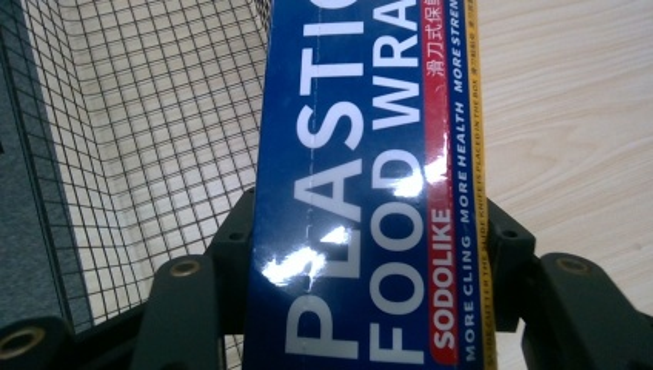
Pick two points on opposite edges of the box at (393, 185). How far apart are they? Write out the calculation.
Real span ≈ 5.0 cm
Opposite edges: (256, 185), (482, 185)
Span in pixels = 482 − 256 = 226 px
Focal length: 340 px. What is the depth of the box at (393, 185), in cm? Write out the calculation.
Depth = focal length × real span ÷ span in pixels = 340 × 5.0 ÷ 226 = 7.5 cm
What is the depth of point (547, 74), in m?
0.287
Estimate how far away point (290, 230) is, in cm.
7.3
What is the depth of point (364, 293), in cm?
6.8
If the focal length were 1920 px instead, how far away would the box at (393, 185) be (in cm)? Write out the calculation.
Depth = focal length × real span ÷ span in pixels = 1920 × 5.0 ÷ 226 = 42.5 cm
